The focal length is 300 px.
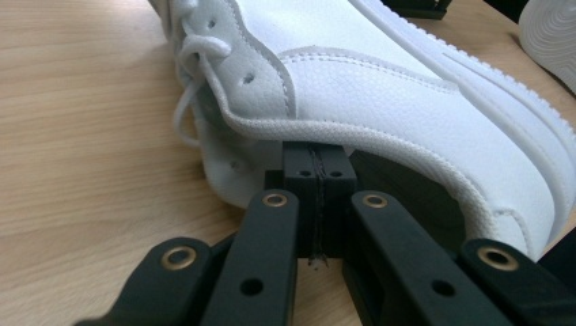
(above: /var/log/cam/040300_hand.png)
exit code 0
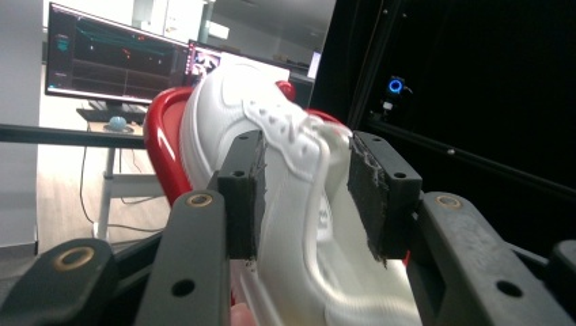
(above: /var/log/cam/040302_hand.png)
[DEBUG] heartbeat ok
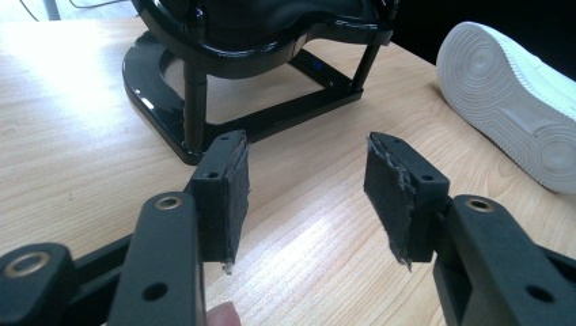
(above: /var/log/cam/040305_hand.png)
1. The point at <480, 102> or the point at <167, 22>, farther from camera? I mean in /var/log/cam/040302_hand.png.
The point at <167, 22>
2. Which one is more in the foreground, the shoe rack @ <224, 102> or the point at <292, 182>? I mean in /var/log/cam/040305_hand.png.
The point at <292, 182>
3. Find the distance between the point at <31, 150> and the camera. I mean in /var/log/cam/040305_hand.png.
Roughly 22.5 centimeters
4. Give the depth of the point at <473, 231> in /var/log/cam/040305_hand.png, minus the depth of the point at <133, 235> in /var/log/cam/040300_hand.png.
-5.9 centimeters
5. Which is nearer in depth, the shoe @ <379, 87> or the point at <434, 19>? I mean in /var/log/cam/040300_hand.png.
The shoe @ <379, 87>
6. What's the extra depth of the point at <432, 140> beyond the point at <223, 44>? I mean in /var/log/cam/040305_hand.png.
Roughly 18.4 centimeters
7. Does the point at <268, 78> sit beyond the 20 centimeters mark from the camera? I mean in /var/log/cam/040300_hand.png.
No
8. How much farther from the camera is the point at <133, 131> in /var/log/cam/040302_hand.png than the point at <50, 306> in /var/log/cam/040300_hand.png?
111.4 centimeters
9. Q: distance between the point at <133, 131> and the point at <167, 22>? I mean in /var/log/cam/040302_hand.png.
Roughly 401.9 centimeters
